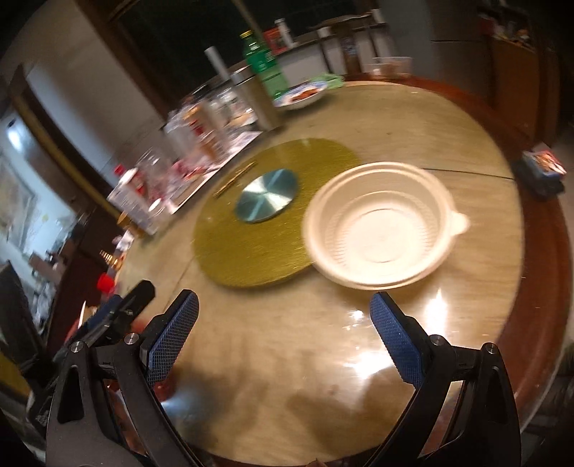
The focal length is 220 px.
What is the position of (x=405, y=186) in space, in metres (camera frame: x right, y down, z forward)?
(0.132, -0.052, 0.211)

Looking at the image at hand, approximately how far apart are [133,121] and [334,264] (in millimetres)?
1831

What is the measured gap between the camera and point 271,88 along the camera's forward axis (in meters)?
0.724

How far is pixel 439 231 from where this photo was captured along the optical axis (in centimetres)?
16.3

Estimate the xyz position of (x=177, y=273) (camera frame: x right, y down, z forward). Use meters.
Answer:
(-0.207, 0.075, 0.390)

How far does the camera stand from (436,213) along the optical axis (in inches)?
6.83

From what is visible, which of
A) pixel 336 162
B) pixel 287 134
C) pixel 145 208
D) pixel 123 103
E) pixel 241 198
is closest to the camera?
pixel 336 162

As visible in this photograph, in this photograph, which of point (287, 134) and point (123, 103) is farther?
point (123, 103)

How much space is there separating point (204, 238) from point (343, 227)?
250mm

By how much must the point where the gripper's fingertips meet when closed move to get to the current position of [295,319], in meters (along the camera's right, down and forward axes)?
(0.012, 0.062, 0.113)

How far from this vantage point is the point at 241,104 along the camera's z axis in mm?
807

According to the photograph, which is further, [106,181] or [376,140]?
[106,181]

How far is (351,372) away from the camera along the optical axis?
18.0 cm

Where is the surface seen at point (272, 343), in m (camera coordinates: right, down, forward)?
(-0.014, 0.126, 0.236)

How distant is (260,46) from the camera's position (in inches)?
23.45

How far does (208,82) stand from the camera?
1.270 meters

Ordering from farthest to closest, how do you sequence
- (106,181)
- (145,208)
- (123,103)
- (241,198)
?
(106,181)
(123,103)
(145,208)
(241,198)

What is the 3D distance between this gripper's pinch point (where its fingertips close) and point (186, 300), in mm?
58

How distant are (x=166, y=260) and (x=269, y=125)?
41.2cm

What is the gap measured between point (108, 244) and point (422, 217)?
5.615 feet

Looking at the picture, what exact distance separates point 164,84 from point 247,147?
4.469ft

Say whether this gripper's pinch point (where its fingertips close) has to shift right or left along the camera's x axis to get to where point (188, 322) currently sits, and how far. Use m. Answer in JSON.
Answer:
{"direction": "left", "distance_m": 0.050}

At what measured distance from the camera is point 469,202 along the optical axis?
0.214 metres

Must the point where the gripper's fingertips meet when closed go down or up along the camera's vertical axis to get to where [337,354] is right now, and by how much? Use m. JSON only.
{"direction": "down", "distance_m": 0.085}

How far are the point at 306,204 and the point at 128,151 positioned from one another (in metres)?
1.816

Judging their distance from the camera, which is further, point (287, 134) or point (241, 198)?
point (287, 134)

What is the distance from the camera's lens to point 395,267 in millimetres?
193
